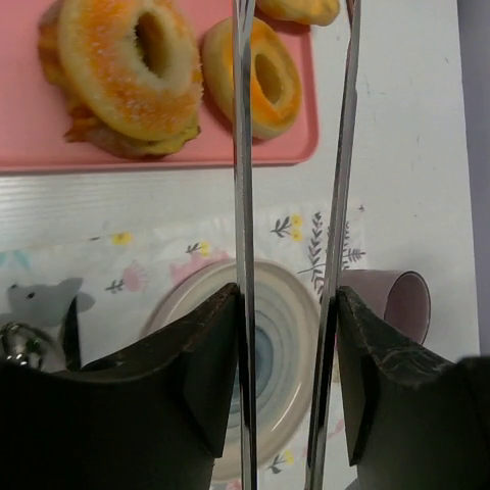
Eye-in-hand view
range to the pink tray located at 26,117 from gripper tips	21.1 cm
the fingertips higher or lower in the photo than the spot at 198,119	lower
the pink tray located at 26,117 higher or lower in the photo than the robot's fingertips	higher
